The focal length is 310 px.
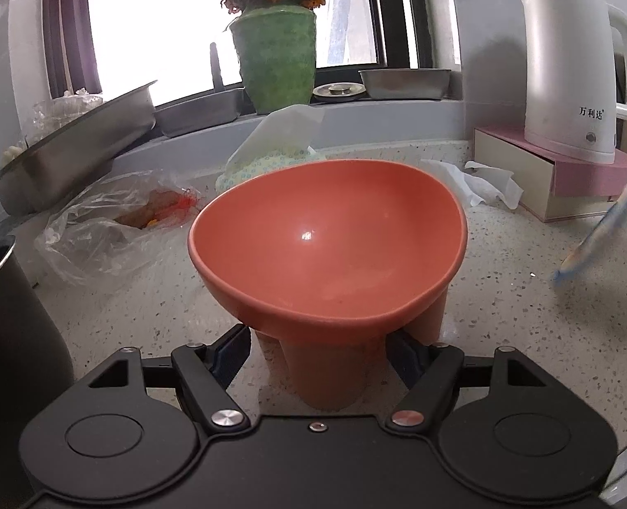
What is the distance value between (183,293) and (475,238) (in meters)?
0.265

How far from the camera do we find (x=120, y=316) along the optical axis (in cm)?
22.7

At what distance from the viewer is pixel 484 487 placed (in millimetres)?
34

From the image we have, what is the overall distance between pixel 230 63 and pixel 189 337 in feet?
1.824

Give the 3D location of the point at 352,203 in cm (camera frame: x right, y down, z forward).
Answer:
(2.4, -3.1, 18.3)

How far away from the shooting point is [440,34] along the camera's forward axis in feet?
1.196

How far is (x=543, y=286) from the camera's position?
0.615ft

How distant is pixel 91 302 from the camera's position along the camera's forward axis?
24.8 centimetres

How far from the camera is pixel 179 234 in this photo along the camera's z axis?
1.110 ft

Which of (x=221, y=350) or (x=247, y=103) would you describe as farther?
(x=247, y=103)

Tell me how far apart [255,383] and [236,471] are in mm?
127

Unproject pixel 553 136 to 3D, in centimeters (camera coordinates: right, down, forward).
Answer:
(27.8, -13.7, 25.6)

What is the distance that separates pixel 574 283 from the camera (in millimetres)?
181

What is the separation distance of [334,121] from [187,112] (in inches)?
8.08

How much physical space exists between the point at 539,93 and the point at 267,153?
13.30 inches

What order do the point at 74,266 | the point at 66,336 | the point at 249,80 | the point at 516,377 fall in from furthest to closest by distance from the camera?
1. the point at 249,80
2. the point at 74,266
3. the point at 66,336
4. the point at 516,377

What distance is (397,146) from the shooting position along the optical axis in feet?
1.293

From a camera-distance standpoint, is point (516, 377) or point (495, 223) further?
point (495, 223)

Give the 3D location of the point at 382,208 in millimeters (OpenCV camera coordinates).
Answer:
(40, -27, 173)

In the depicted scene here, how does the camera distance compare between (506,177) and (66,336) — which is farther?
(506,177)

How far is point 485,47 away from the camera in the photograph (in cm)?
31.7

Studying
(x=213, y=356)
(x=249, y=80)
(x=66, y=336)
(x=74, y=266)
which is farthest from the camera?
(x=249, y=80)

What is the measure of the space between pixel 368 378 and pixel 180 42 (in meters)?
0.679
